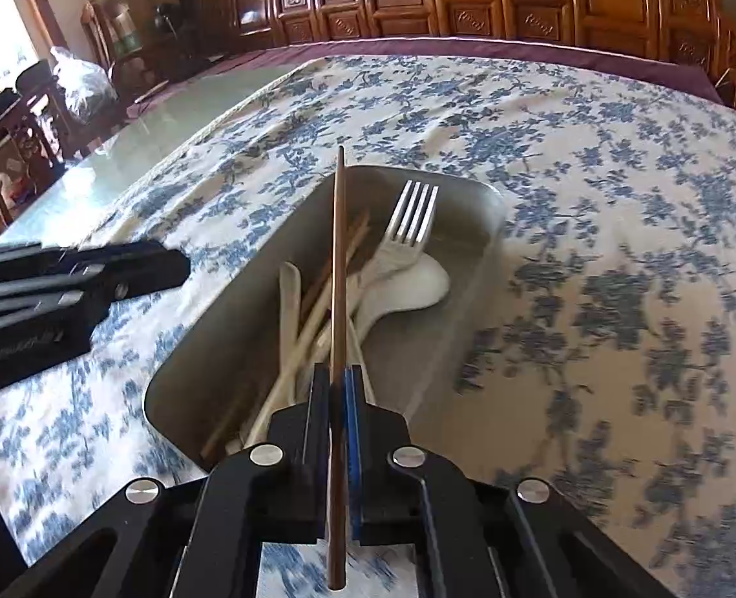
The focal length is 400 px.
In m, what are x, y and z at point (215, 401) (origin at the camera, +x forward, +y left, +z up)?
(0.209, 0.086, -0.059)

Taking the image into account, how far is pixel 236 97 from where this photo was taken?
0.624 m

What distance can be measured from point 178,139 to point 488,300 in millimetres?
553

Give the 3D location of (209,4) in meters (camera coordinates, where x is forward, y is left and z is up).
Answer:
(1.431, 0.744, 1.430)

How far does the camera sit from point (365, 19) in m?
1.166

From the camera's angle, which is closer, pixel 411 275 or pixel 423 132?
pixel 411 275

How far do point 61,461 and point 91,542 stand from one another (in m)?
0.240

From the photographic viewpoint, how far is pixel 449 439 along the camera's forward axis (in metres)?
0.187

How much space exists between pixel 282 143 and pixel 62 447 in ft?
1.287

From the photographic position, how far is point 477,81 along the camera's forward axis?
46.9 centimetres

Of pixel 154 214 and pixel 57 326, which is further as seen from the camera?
pixel 154 214

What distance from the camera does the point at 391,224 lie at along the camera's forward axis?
9.37 inches

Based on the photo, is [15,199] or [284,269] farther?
[15,199]

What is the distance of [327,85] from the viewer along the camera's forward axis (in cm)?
55.0

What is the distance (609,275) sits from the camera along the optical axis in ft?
0.749

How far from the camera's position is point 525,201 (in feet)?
0.955

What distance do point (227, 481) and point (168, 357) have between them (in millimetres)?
133
